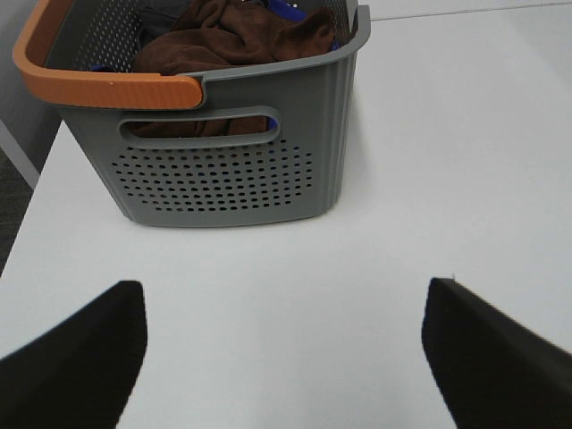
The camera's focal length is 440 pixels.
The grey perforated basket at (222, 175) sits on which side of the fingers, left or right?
Confirmed: left.
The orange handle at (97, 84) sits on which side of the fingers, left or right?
Confirmed: left.
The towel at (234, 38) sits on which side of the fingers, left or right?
Confirmed: left.
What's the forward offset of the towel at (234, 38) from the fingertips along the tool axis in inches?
The towel at (234, 38): 16.3 in.
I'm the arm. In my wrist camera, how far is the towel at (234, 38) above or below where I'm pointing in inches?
Moving 2.4 in up aligns it.
